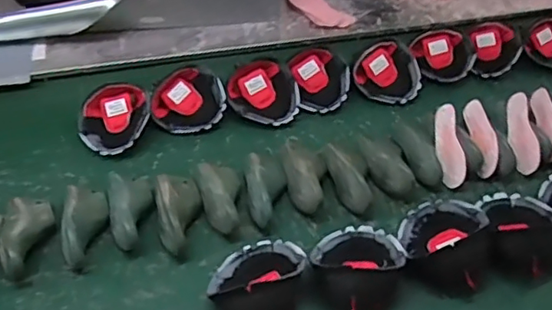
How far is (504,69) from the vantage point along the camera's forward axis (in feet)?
3.407

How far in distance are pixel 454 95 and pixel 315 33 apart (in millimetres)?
311

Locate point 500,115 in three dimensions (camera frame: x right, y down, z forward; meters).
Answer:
(0.401, -0.071, 0.985)

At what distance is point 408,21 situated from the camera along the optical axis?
1164mm

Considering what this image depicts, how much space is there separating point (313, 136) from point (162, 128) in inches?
9.95

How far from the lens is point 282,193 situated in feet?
2.800

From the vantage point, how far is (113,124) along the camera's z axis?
93.1cm

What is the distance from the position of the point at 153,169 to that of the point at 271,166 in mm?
192

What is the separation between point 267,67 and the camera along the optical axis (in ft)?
3.216

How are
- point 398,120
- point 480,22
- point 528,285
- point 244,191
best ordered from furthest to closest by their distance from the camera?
point 480,22, point 398,120, point 244,191, point 528,285

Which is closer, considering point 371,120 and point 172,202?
point 172,202

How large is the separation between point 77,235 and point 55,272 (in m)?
0.062

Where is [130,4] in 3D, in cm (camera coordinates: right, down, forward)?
(-26.6, -27.6, 103.8)

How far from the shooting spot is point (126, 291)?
0.744 metres

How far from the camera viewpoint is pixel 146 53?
3.576ft

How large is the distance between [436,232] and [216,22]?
0.610 metres

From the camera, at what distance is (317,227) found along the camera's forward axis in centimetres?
81.1

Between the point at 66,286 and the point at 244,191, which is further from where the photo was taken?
the point at 244,191

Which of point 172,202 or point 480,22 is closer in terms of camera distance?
point 172,202

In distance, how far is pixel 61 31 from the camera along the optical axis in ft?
3.463

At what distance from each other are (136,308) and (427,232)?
0.409m

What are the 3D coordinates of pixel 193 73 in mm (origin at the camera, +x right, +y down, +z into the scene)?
(-143, -142, 975)

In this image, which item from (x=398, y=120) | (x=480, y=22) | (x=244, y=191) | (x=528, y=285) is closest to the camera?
(x=528, y=285)
